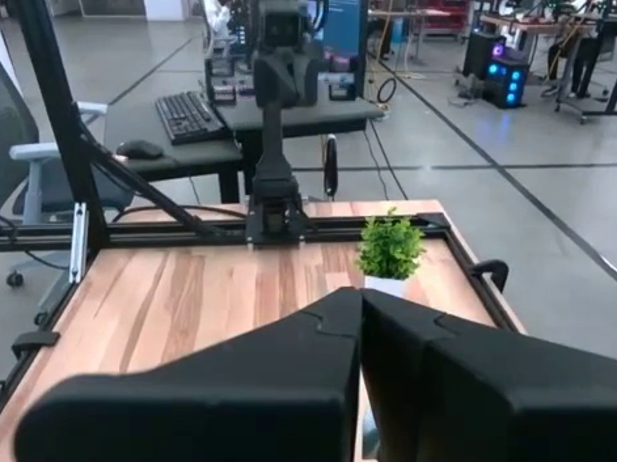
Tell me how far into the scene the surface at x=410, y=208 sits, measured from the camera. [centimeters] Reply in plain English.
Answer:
The distance between the lens and the surface at x=410, y=208 is 101.4cm.
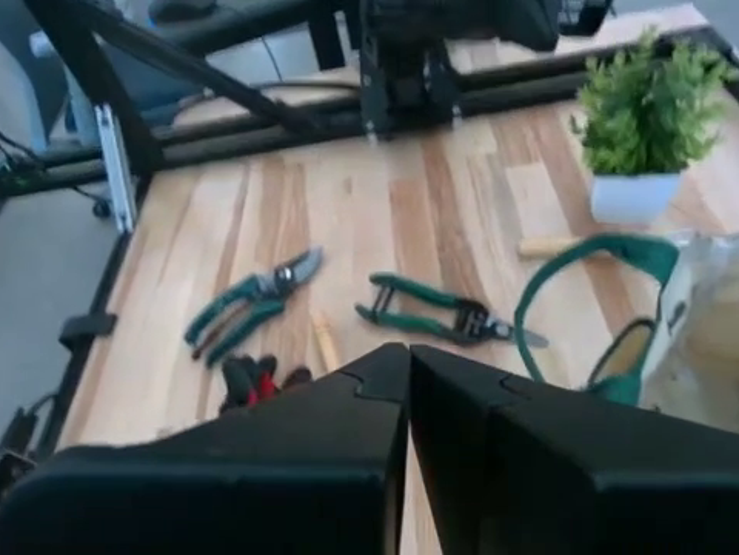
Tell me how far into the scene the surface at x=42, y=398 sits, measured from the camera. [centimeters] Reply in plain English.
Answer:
The distance between the lens and the surface at x=42, y=398 is 47.0cm.
